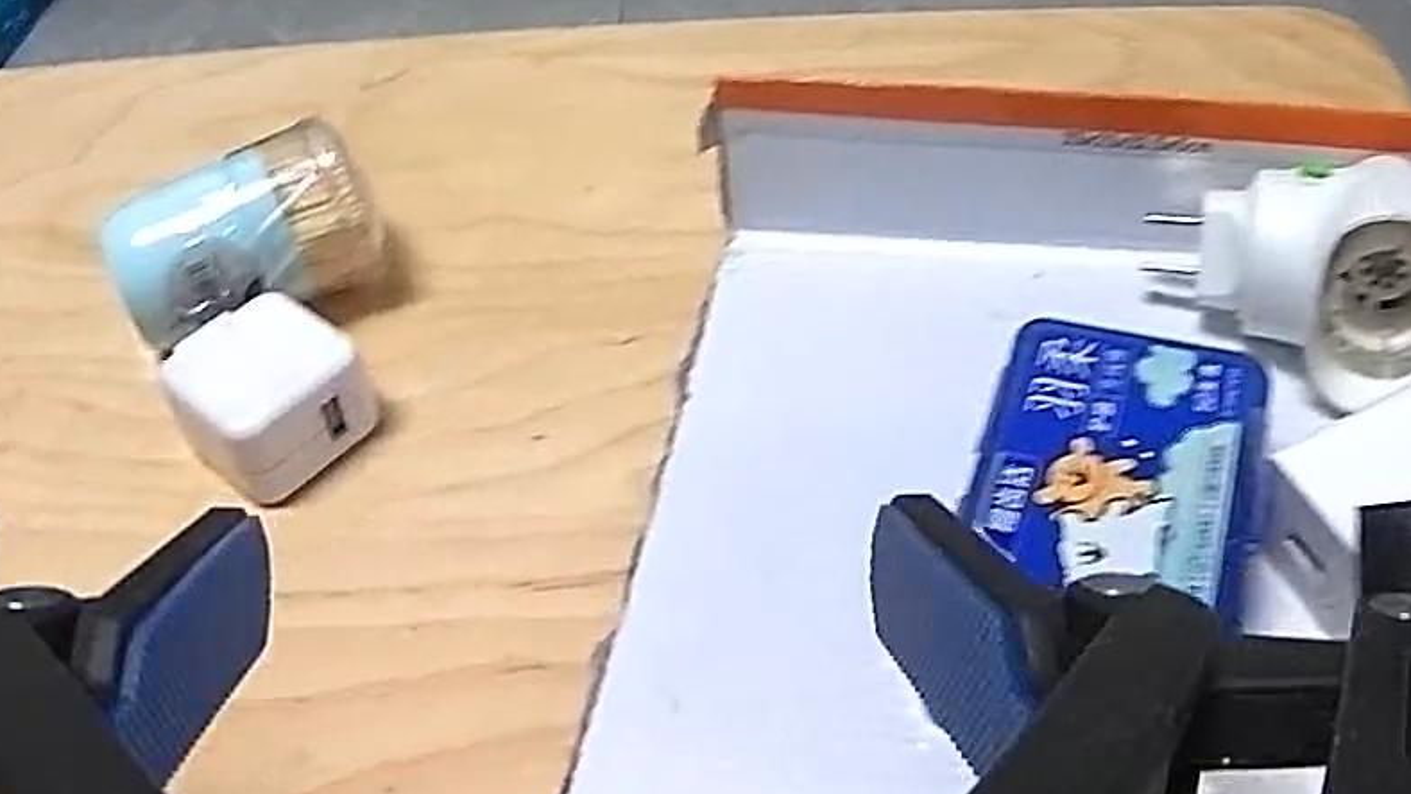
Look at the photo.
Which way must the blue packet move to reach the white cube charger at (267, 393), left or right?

left

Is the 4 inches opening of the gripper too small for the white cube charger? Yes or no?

No

